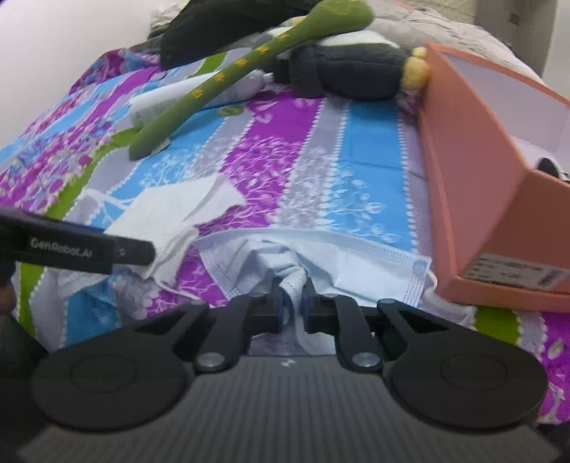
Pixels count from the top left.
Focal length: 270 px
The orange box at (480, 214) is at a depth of 126 millimetres.
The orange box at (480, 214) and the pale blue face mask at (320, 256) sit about 103 millimetres from each other.
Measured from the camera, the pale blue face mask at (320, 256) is 161 millimetres away.
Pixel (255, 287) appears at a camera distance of 154 millimetres.
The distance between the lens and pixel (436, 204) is 208 millimetres.
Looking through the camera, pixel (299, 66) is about 350 millimetres away.
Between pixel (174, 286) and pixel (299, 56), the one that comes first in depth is pixel (174, 286).
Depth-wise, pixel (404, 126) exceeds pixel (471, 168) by 181 millimetres.
